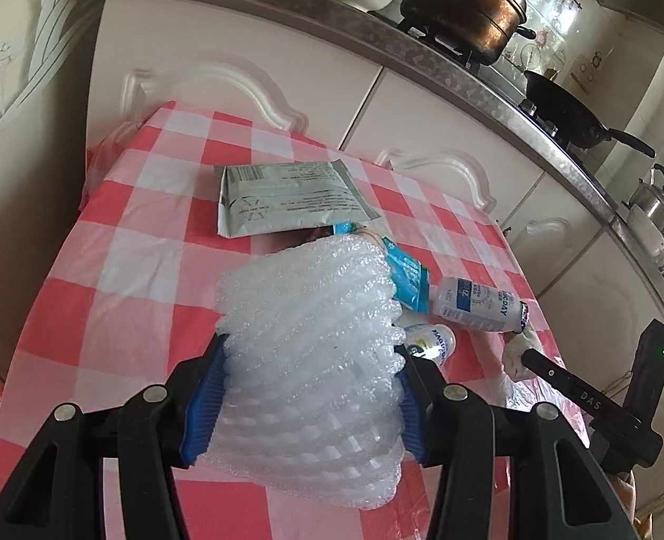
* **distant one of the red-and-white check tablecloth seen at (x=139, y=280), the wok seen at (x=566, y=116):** the wok
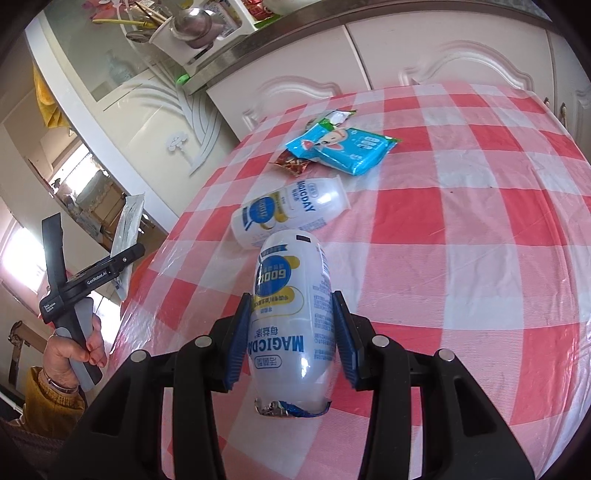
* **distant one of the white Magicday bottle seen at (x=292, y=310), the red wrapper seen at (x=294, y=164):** the red wrapper
